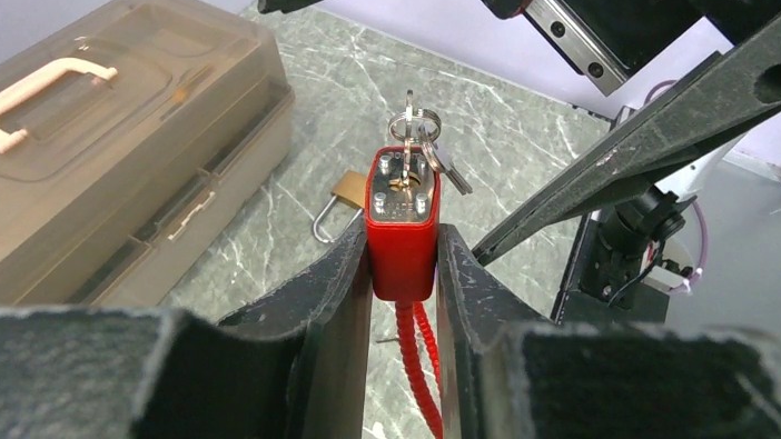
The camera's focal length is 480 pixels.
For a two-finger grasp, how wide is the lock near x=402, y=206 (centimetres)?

1.7 centimetres

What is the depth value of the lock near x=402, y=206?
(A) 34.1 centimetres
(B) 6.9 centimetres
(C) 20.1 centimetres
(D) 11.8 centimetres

D

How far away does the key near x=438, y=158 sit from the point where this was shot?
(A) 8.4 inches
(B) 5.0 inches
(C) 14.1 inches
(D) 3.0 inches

B

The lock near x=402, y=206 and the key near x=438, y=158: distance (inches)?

0.7 inches

